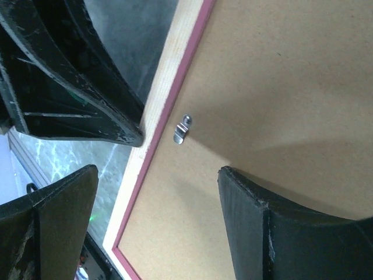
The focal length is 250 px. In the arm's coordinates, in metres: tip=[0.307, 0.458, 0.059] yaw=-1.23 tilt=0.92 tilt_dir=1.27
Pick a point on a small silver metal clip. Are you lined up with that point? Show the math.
Small silver metal clip: at (181, 129)
Going straight down, the gripper lands at: (193, 155)
Gap right in the picture ≈ -0.009 m
Gap up in the picture ≈ 0.016 m
Picture right, in the arm's axes = (cos(yaw), sin(yaw)) = (cos(-1.23), sin(-1.23)) = (0.334, -0.942)
Picture up, in the arm's axes = (-sin(yaw), cos(yaw)) = (0.942, 0.334)
Move = gap right × picture right + gap up × picture up = -0.009 × (0.334, -0.942) + 0.016 × (0.942, 0.334) = (0.012, 0.014) m
Goal = tip + move = (0.307, 0.458) + (0.012, 0.014) = (0.319, 0.472) m
Distance to move = √(0.012² + 0.014²) = 0.018 m
Lined up (within 0.02 m)? 0.018 < 0.02, so yes
